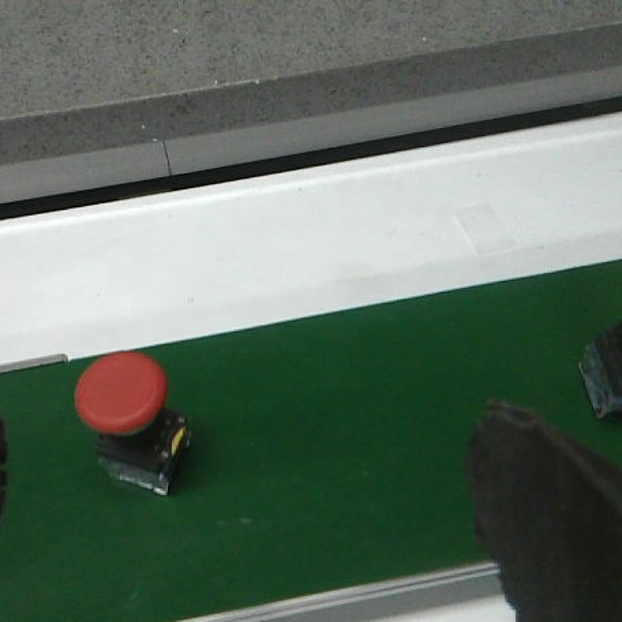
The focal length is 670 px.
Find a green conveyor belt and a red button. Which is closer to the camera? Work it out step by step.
Green conveyor belt: pixel (322, 480), depth ~ 32.3 cm
Red button: pixel (122, 389), depth ~ 28.4 cm
Depths: 28.4 < 32.3
Answer: red button
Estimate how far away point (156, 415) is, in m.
0.289
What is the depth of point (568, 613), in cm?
8.4
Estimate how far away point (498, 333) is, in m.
0.366
